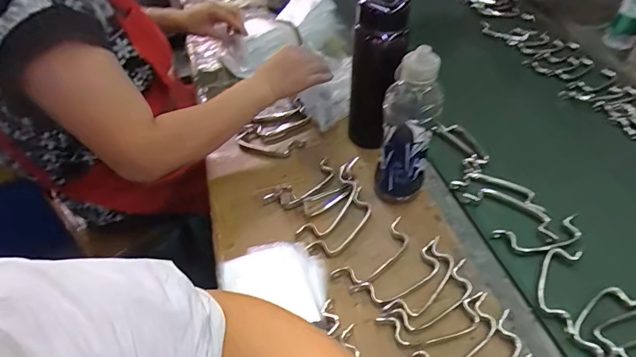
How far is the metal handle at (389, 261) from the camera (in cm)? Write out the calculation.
Endpoints: (330, 277), (401, 218)
True size ≈ 12.0 cm
Apparent size = sqrt((401 - 330)^2 + (277 - 218)^2) = 92 px
Focal length ≈ 400 px
Distance = focal length * true size / apparent size = 400 * 12.0 / 92 = 52.2 cm
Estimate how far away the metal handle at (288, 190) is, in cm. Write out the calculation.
Endpoints: (264, 204), (329, 166)
True size ≈ 11.5 cm
Apparent size = sqrt((329 - 264)^2 + (204 - 166)^2) = 75 px
Distance = focal length * true size / apparent size = 400 * 11.5 / 75 = 61.3 cm
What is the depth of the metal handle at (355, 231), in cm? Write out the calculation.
Endpoints: (366, 201), (325, 254)
True size ≈ 9.3 cm
Apparent size = sqrt((366 - 325)^2 + (254 - 201)^2) = 67 px
Distance = focal length * true size / apparent size = 400 * 9.3 / 67 = 55.5 cm
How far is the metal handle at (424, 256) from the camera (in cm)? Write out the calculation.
Endpoints: (350, 292), (438, 259)
True size ≈ 11.7 cm
Apparent size = sqrt((438 - 350)^2 + (292 - 259)^2) = 94 px
Distance = focal length * true size / apparent size = 400 * 11.7 / 94 = 49.8 cm
